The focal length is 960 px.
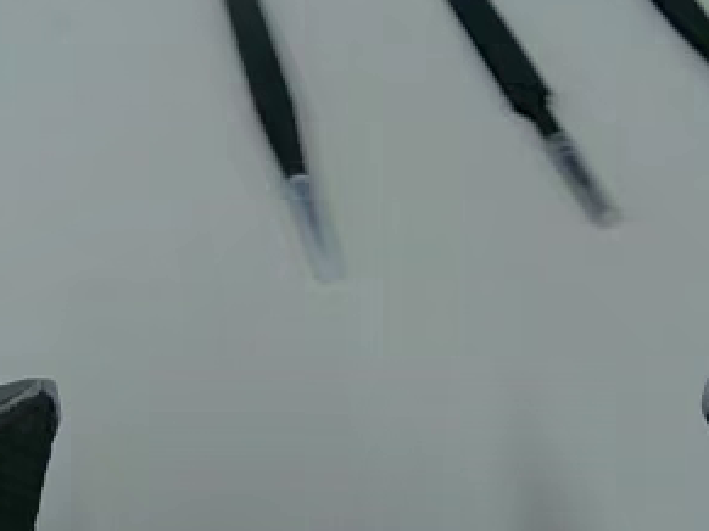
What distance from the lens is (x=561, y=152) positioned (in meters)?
0.201

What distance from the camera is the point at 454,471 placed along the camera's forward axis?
0.151 meters

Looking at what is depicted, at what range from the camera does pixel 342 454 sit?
0.153 meters

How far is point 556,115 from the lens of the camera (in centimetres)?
21.0

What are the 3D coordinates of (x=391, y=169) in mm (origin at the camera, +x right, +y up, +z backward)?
(7, 19, -198)

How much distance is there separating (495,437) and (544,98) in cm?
8.6

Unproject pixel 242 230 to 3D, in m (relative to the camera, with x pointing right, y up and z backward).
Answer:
(-0.022, 0.007, -0.186)

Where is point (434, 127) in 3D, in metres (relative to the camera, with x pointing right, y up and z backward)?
(0.017, 0.029, -0.206)

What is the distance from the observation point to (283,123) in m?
0.202

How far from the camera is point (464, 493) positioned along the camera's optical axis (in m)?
0.149

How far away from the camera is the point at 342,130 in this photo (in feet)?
0.678

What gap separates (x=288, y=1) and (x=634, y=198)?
99 millimetres

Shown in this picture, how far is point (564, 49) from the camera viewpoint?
225 millimetres

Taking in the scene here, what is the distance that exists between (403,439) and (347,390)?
0.51 inches

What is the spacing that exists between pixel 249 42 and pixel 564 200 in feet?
0.258

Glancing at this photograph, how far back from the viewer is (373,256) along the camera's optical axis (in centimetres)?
18.2
